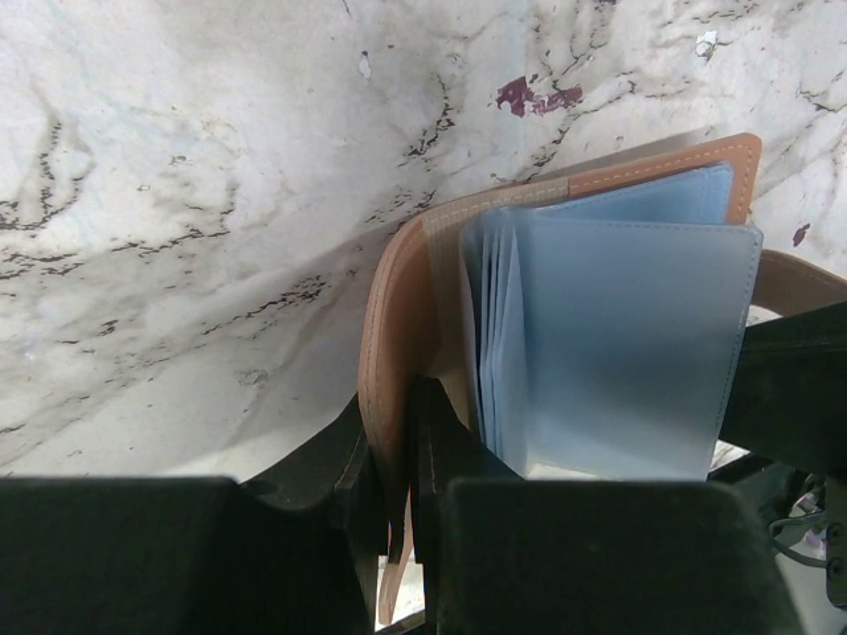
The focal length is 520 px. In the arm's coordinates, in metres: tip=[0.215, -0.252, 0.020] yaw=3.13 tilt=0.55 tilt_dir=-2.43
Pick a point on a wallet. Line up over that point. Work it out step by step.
Wallet: at (413, 336)
Going straight down, the gripper lands at: (393, 374)
Offset right in the image ≈ 0.001 m
Offset up in the image ≈ 0.020 m
Image right, in the arm's axes = (cos(yaw), sin(yaw)) = (cos(3.13), sin(3.13)) = (-1.000, 0.012)
Image up, in the arm's axes = (-sin(yaw), cos(yaw)) = (-0.012, -1.000)
Move = offset right × image right + offset up × image up = 0.001 × (-1.000, 0.012) + 0.020 × (-0.012, -1.000) = (-0.001, -0.020) m
New position = tip + move = (0.215, -0.252) + (-0.001, -0.020) = (0.214, -0.272) m
Length of the move = √((-0.001)² + (-0.020)²) = 0.02002 m
Lined up already (within 0.02 m)? 0.02002 ≥ 0.02, so no
